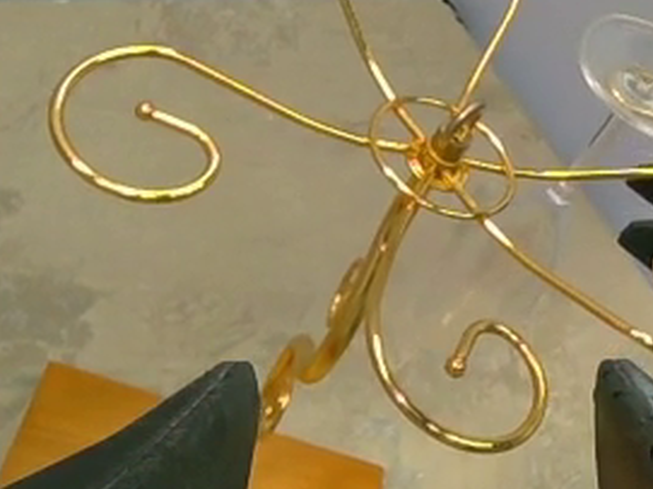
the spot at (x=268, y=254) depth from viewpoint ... 0.697 m
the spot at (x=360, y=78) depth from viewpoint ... 0.861 m
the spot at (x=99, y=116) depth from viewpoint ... 0.715 m
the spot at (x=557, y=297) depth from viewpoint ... 0.790 m
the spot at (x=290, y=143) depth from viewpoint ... 0.776 m
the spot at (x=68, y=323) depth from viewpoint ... 0.604 m
